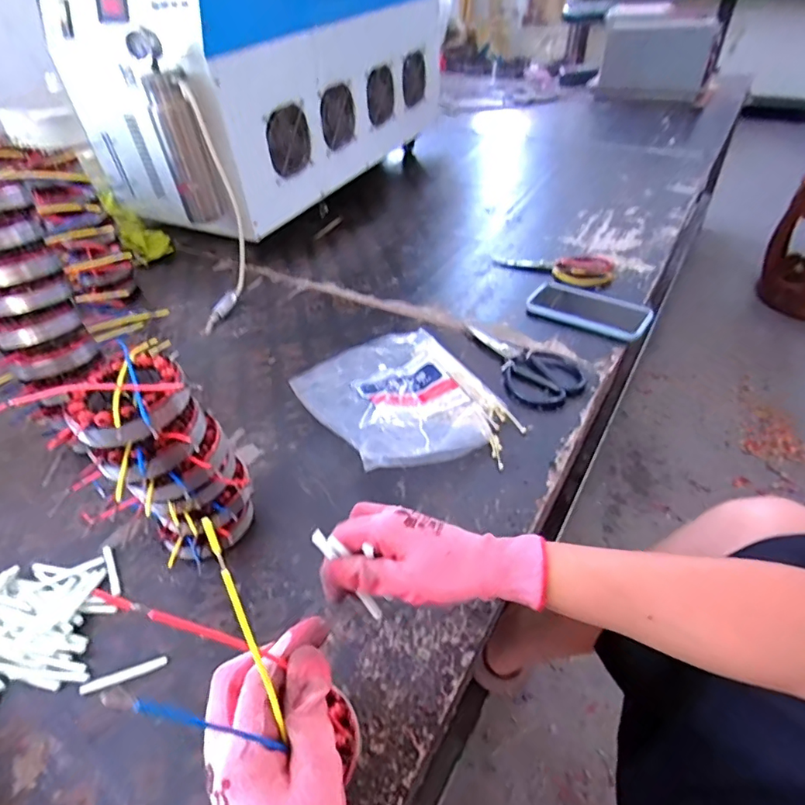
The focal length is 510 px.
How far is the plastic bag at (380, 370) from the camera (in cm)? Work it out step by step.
Endpoints: (289, 381), (500, 464)
Actual span ≈ 27.6 cm
Span in pixels = √((500 − 289)² + (464 − 381)²) = 227 px
Depth = focal length × actual span ÷ span in pixels = 510 × 27.6 ÷ 227 = 62.0 cm
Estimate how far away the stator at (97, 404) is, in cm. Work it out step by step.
Endpoints: (67, 401), (187, 401)
Actual span ≈ 9.3 cm
Span in pixels = 187 − 67 = 120 px
Depth = focal length × actual span ÷ span in pixels = 510 × 9.3 ÷ 120 = 39.5 cm
